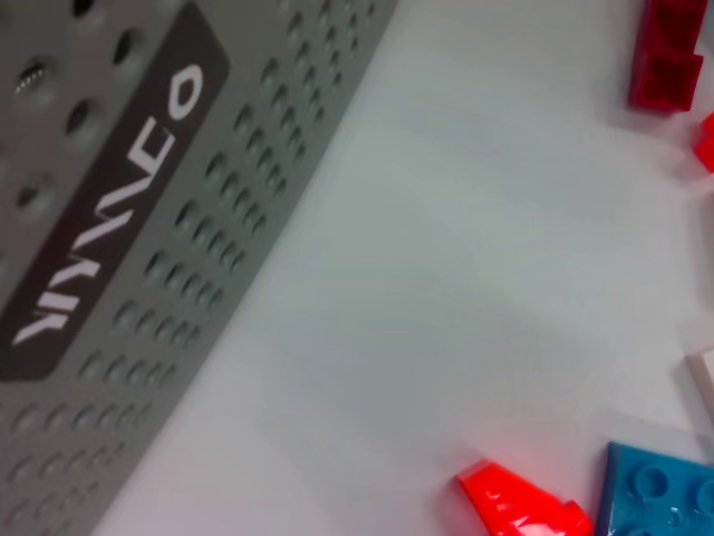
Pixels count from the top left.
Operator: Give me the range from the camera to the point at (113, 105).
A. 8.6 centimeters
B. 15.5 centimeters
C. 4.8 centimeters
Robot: A.
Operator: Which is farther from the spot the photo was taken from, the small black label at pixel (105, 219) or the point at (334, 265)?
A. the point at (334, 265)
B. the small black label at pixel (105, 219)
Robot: A.
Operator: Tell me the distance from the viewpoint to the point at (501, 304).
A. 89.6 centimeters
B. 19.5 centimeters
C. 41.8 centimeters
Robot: B.
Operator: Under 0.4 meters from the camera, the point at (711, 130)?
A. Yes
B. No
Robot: A.
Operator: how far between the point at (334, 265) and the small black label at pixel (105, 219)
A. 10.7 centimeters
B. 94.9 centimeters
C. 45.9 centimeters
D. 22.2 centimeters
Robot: A.
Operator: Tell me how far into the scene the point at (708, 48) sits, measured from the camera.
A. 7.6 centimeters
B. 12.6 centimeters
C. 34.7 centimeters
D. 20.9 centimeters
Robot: D.
